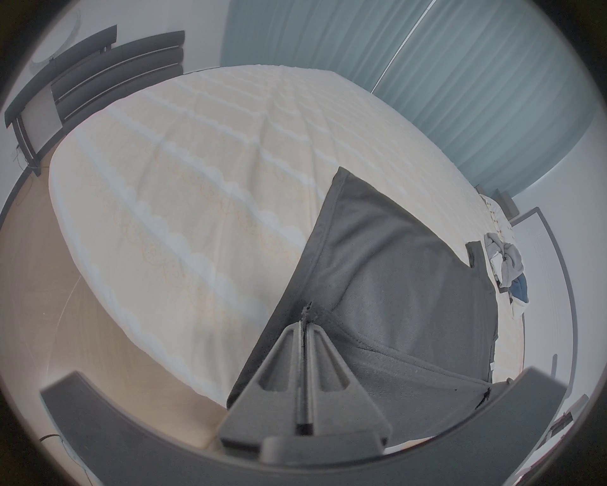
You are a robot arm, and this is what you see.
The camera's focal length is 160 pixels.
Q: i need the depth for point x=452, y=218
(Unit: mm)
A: 344 mm.
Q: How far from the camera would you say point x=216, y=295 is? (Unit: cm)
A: 11.4 cm.
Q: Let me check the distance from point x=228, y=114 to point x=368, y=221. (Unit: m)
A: 0.272 m.
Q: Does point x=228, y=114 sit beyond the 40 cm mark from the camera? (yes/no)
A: No.
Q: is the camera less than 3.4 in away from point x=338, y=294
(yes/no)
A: No.
